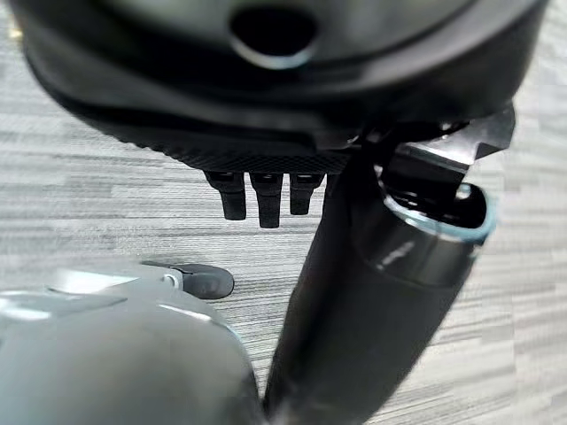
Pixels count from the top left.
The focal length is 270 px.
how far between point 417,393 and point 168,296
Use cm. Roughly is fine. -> Straight line: 72 cm.
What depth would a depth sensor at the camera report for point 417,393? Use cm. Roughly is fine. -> Around 66 cm.
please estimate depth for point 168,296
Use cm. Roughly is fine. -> It's about 17 cm away.
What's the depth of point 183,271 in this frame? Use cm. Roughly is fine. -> Point 183,271 sits about 51 cm away.
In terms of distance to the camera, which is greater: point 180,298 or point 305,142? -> Farther: point 180,298
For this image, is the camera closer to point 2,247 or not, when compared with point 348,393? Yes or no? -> no
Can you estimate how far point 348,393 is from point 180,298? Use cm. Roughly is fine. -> About 14 cm apart.
